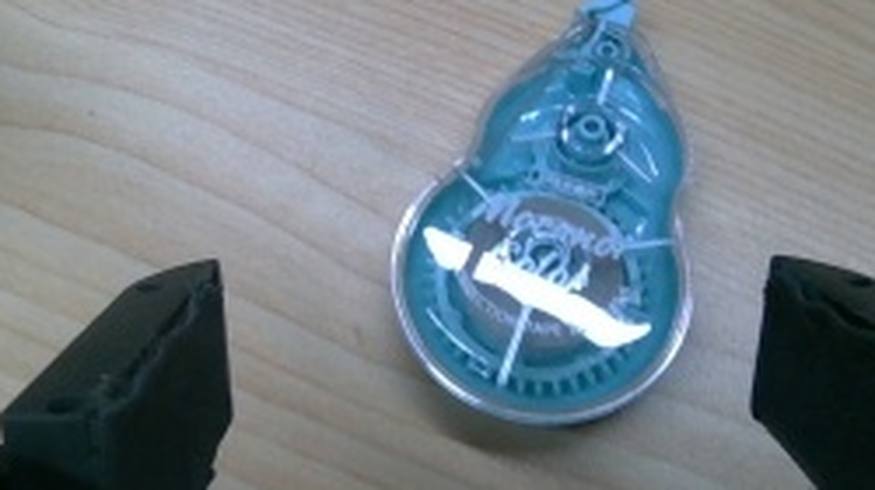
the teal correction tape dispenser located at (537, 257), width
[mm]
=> Approximately 48 millimetres
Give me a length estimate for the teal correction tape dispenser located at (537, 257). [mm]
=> Approximately 70 millimetres
